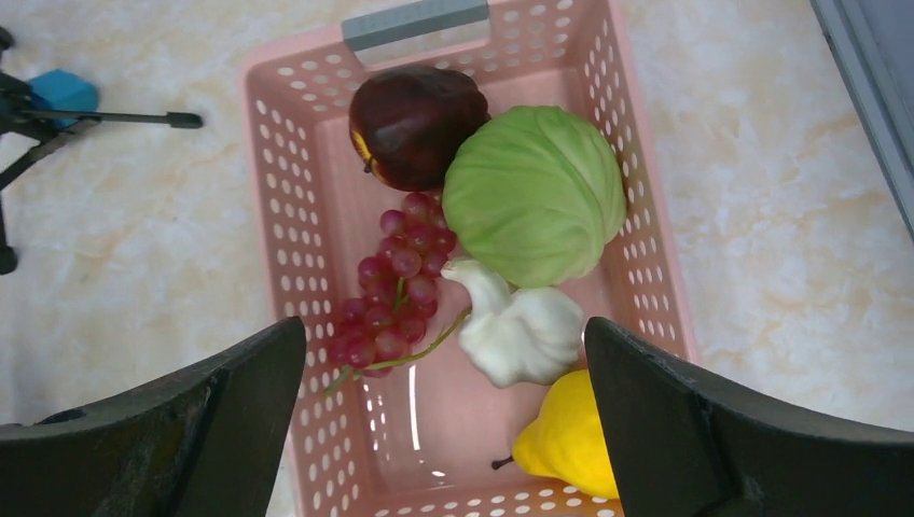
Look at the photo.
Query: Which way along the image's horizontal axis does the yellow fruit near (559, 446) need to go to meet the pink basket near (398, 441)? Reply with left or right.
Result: Left.
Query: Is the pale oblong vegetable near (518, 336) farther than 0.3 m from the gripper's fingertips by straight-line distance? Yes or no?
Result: No.
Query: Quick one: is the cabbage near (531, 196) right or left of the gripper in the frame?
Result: Right.
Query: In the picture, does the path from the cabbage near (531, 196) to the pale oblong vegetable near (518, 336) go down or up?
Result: Down.
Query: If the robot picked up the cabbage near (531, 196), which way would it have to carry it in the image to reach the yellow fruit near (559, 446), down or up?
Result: Down.
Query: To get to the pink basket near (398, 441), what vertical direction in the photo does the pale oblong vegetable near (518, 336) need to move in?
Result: Down.
